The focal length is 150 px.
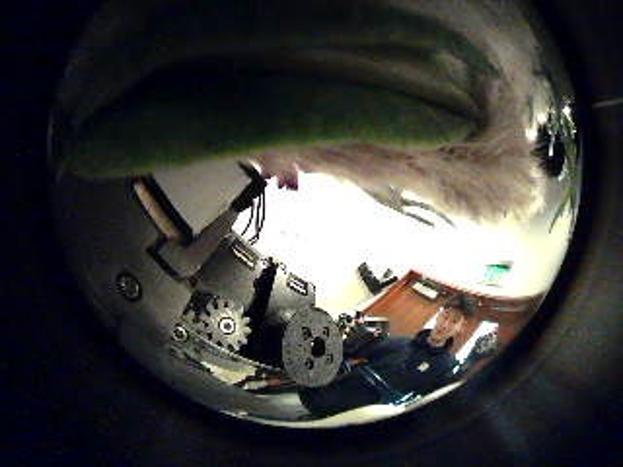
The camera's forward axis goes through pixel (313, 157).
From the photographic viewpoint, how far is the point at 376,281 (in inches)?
38.94
